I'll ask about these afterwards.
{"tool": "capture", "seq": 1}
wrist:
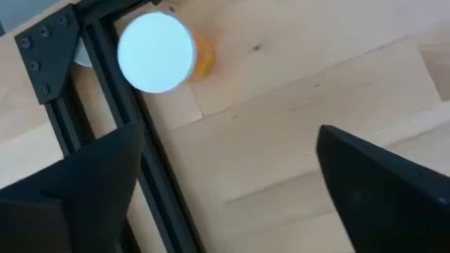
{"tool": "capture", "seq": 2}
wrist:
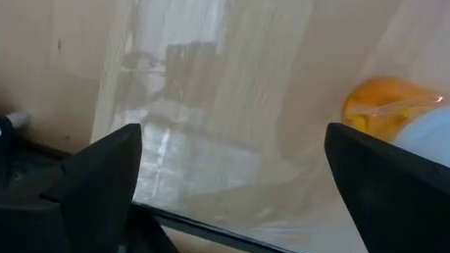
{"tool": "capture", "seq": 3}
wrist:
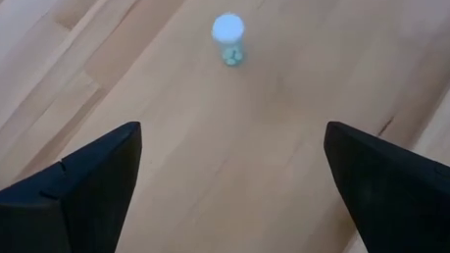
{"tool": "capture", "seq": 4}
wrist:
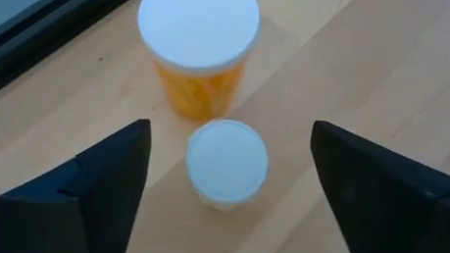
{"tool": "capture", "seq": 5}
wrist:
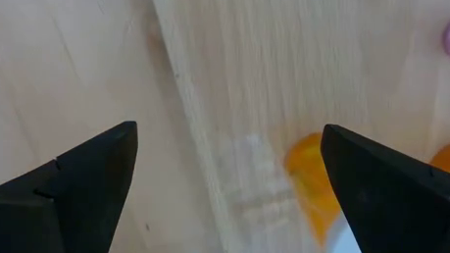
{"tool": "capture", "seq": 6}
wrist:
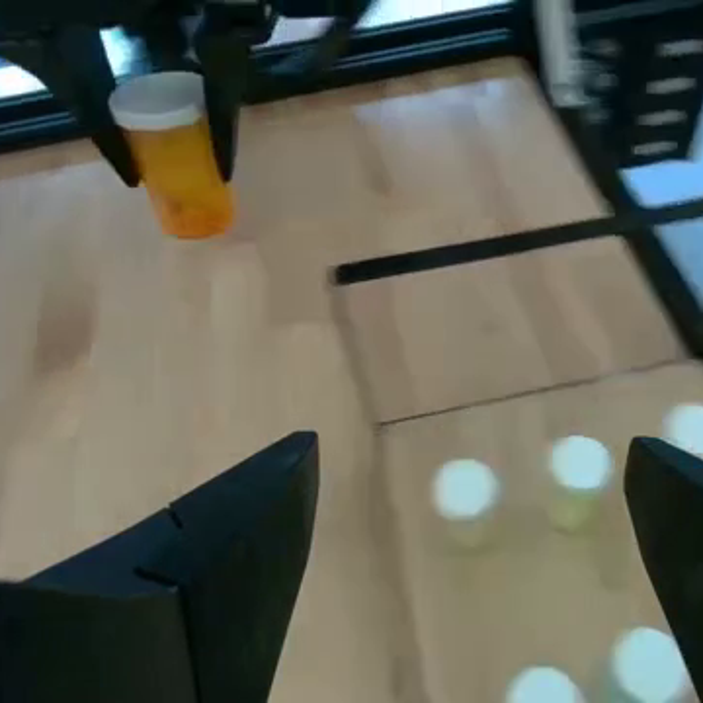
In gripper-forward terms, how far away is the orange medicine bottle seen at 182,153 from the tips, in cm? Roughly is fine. Approximately 20 centimetres
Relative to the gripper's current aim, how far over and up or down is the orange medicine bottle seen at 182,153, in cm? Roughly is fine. 12 centimetres left and 5 centimetres up
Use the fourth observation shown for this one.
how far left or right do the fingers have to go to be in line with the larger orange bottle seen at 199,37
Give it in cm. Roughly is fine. 1 centimetre left
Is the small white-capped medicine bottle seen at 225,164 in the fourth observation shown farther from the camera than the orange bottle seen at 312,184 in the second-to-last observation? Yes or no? No
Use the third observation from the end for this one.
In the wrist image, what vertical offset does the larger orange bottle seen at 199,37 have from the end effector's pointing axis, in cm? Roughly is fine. 3 centimetres up
